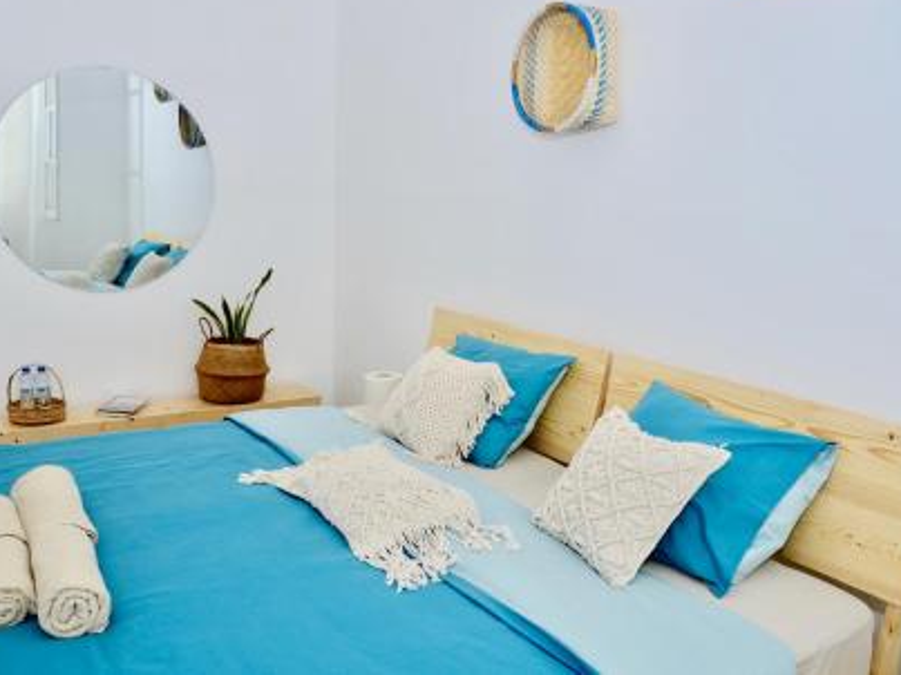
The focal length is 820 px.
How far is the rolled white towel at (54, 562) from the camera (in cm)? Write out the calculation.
Opposite edges: (42, 464), (80, 636)
Real span ≈ 29.9 cm
Apparent span = √((80 - 42)² + (636 - 464)²) = 176 px
Distance from the camera = focal length · real span / apparent span = 820 · 29.9 / 176 = 139.3 cm
